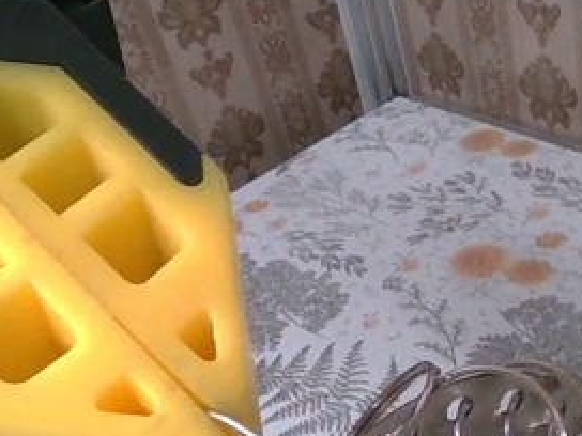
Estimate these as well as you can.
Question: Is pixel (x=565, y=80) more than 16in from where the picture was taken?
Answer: Yes

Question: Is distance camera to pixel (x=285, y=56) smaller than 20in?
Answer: No

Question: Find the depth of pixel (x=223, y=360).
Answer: 4.0in

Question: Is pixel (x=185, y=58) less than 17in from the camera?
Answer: No

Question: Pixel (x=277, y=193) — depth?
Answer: 30.8in

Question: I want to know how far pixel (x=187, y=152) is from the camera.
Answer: 4.6in

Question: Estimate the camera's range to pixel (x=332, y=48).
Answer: 35.4in

